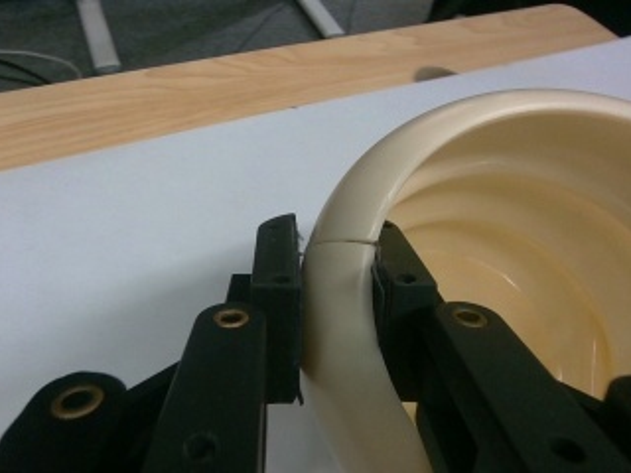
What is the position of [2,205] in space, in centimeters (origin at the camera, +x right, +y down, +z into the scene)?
(-16.6, -1.6, 21.4)

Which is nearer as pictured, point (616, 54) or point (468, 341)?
point (468, 341)

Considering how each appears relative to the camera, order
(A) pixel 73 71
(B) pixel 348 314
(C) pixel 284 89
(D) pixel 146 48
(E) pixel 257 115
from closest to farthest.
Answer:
(B) pixel 348 314 → (E) pixel 257 115 → (C) pixel 284 89 → (A) pixel 73 71 → (D) pixel 146 48

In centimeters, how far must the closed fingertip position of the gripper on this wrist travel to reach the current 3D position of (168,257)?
12.7

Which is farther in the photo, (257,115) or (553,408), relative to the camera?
(257,115)

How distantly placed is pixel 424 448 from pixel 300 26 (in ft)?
5.37

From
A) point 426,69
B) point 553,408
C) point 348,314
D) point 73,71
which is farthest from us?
point 73,71

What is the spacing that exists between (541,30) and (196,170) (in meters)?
0.41

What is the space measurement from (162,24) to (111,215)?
1.42 meters

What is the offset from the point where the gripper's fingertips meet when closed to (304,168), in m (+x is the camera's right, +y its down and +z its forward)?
(-0.008, -0.050, 0.152)

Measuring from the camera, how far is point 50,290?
7.64 inches

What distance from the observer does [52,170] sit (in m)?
0.23

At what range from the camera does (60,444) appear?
4.9 centimetres

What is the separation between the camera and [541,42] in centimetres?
44.3

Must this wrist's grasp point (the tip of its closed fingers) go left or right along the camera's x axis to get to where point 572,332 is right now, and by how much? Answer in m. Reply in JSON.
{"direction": "right", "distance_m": 0.088}

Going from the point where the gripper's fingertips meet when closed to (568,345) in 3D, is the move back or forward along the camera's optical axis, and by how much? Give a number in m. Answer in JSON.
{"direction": "forward", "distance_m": 0.043}

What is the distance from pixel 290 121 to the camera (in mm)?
288

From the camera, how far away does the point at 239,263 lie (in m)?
0.22

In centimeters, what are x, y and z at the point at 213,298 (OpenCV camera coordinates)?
(-5.0, 3.0, 20.7)

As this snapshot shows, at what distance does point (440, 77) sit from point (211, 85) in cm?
18.0

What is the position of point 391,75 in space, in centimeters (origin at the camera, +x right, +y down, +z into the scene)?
(6.4, -13.7, 37.1)

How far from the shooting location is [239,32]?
143.6 cm

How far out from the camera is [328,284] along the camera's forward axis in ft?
0.26

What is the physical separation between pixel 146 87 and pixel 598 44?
0.41 metres

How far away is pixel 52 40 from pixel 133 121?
1.31m

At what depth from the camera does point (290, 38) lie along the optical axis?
1459 mm

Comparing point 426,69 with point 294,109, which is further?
point 426,69
